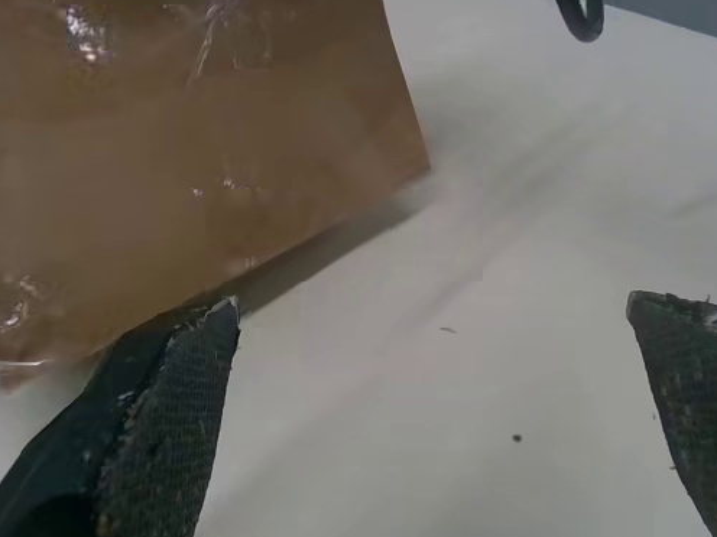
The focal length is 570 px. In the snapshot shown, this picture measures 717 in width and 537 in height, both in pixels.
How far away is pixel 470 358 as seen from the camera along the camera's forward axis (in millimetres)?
230

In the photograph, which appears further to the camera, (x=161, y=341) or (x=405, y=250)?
(x=405, y=250)

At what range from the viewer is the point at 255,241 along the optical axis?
23.6cm

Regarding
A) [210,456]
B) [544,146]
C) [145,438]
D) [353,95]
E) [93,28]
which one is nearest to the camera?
[145,438]

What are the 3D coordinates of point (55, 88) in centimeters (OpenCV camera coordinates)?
(-9.9, -5.9, 19.1)

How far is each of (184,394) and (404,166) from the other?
22.3 centimetres

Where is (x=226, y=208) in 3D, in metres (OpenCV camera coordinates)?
(-0.052, -0.024, 0.228)

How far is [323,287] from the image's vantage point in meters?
0.257

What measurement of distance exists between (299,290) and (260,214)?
1.56 inches

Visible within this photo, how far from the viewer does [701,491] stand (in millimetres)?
77

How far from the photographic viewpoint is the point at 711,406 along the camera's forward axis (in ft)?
0.246

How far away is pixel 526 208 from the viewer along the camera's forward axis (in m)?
0.311

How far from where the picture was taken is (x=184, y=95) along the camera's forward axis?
8.49 inches

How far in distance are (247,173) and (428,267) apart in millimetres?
94

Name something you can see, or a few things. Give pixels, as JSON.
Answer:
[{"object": "bag", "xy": [161, 129]}]

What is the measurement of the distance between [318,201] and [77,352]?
11.2cm

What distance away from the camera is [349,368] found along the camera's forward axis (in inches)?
8.86

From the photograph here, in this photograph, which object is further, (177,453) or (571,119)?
(571,119)
